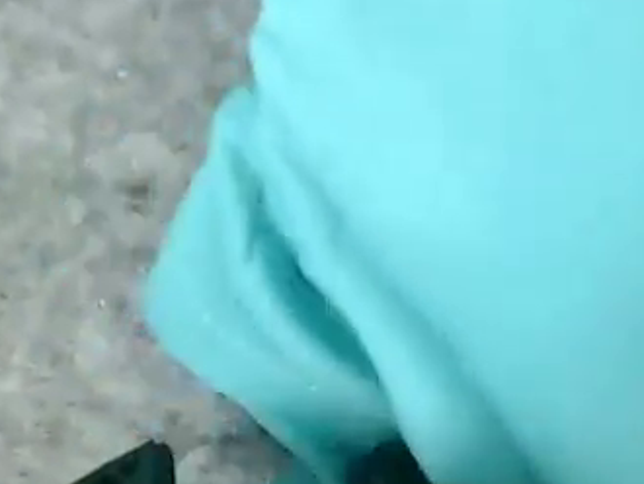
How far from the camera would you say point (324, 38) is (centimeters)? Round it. 10
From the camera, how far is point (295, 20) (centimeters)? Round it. 10
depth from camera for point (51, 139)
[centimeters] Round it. 11
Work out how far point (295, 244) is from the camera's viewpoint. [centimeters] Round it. 11
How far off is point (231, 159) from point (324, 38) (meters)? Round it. 0.02
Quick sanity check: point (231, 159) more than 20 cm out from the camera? no
